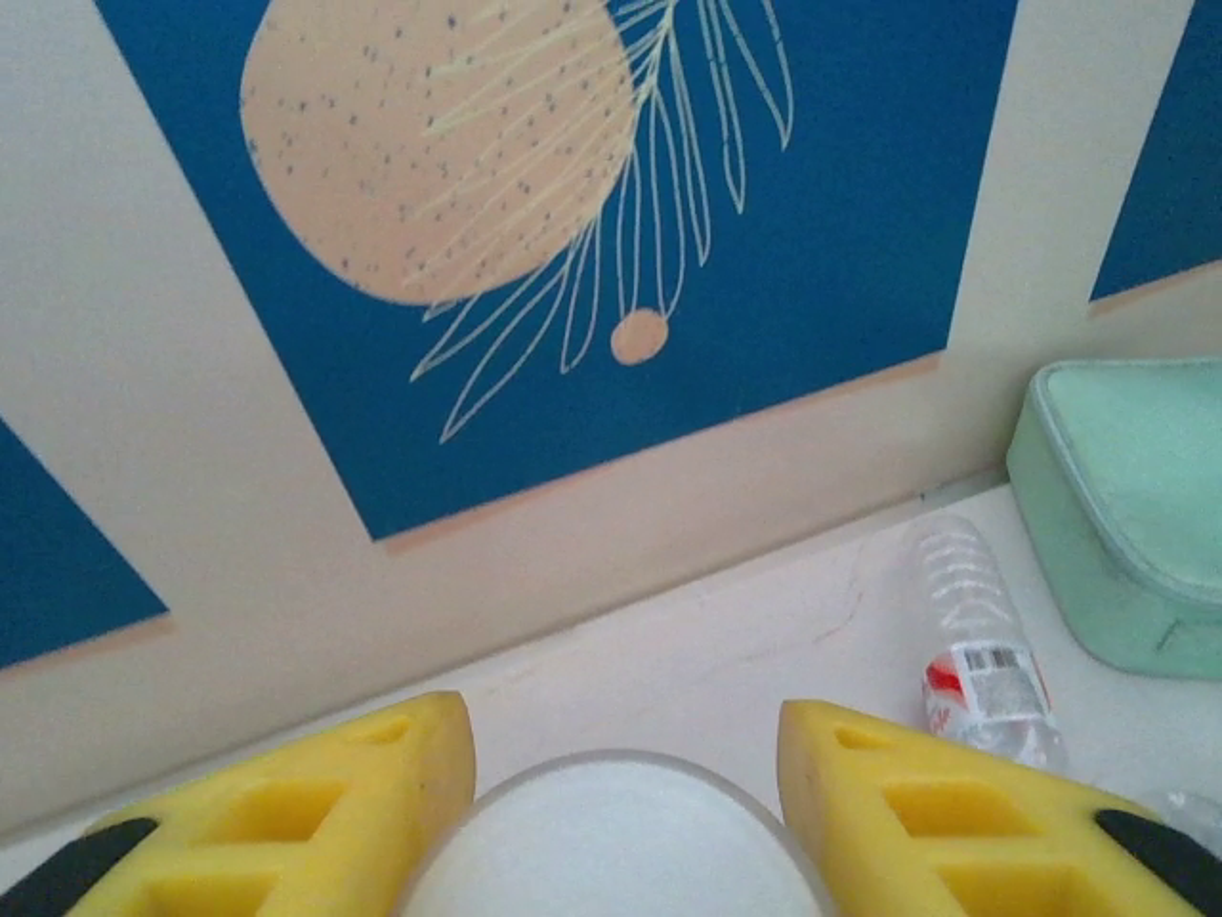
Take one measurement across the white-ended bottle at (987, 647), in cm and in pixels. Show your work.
Physical size ≈ 6.1 cm
Edge pixels: (922, 668), (1024, 636)
Apparent size = √((1024 - 922)² + (668 - 636)²) = 107 px
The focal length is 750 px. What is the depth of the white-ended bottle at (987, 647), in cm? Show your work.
Depth = focal length × physical size / apparent size = 750 × 6.1 / 107 = 42.8 cm
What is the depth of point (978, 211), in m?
0.467
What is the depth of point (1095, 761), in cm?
44.0
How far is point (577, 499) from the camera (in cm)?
50.5
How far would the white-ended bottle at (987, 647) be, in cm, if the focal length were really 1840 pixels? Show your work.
Depth = focal length × physical size / apparent size = 1840 × 6.1 / 107 = 104.9 cm
